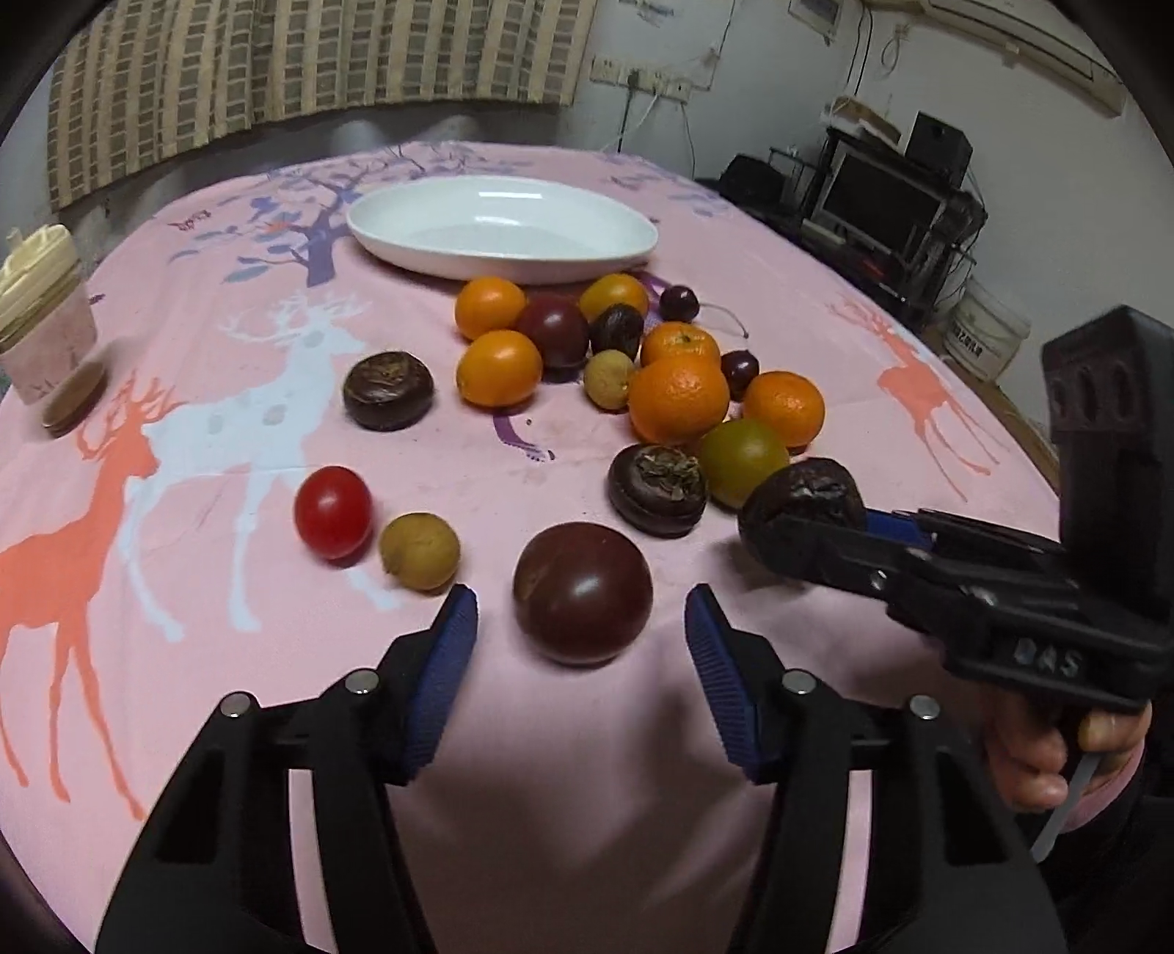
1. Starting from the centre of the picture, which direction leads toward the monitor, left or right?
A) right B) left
A
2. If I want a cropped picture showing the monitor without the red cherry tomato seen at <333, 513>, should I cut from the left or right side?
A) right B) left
B
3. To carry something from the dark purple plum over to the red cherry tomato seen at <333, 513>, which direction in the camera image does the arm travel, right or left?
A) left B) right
A
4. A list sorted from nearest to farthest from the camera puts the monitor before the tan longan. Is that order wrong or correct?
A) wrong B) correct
A
